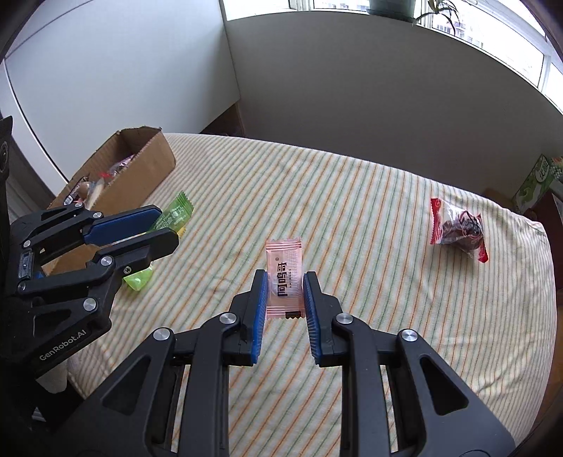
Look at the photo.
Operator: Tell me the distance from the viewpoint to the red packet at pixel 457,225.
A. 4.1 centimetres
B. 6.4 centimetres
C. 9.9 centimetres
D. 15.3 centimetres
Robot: D
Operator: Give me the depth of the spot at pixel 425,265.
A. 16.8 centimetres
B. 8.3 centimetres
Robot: A
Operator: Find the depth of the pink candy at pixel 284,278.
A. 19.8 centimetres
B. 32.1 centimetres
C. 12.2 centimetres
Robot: C
